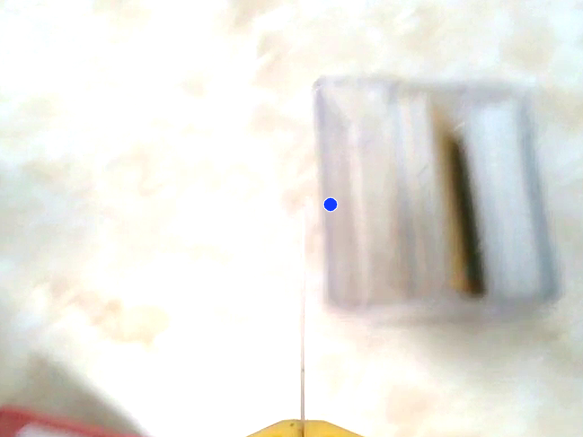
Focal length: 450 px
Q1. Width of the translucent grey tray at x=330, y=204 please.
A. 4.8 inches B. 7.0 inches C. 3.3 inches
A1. A. 4.8 inches

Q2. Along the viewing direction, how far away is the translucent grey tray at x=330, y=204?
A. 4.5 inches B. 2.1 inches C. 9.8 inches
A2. C. 9.8 inches

